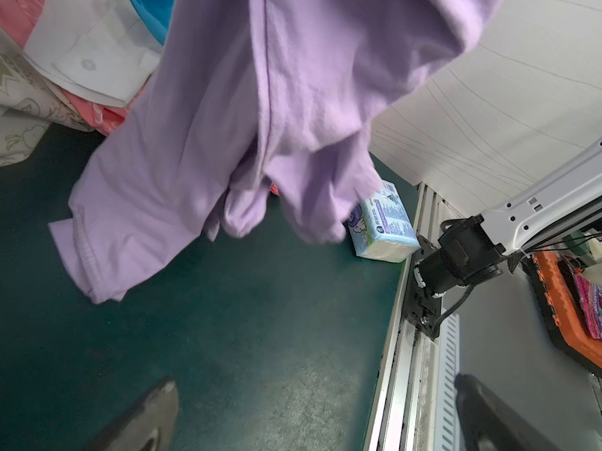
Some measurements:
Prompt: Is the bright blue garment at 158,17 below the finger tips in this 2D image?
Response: No.

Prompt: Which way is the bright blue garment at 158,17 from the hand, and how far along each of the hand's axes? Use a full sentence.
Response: I can touch the bright blue garment at 158,17 with my fingertips by moving 17.6cm to the left, 15.0cm up and 33.4cm forward.

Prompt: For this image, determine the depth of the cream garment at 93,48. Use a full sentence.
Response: The z-distance from the camera to the cream garment at 93,48 is 29.5cm.

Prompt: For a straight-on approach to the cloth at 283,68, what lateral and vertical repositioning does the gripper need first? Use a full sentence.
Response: Along its own axes, the gripper should go toward the cloth at 283,68 by 1.4cm to the left and 9.3cm up.

